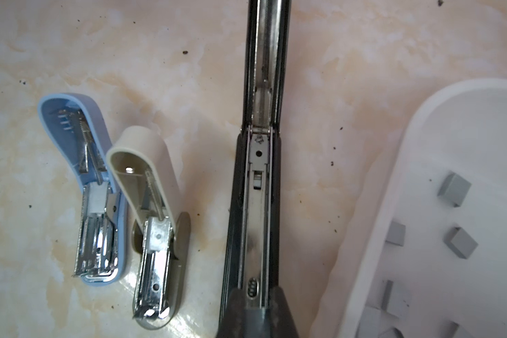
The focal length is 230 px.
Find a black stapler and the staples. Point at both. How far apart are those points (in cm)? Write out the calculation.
Black stapler: at (260, 195), depth ~ 13.6 cm
Staples: at (460, 242), depth ~ 15.0 cm
Offset in the image plane ~ 13.5 cm
Depth offset = 15.0 - 13.6 = 1.4 cm
Distance = sqrt(offset in the image plane**2 + depth offset**2) = sqrt(13.5**2 + 1.4**2) = 13.6 cm
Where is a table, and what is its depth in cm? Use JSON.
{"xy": [17, 53], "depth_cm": 18.8}
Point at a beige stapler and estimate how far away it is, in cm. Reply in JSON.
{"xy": [156, 230], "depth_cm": 13.9}
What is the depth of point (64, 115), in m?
0.13
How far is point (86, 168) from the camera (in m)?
0.14
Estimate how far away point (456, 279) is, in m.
0.15
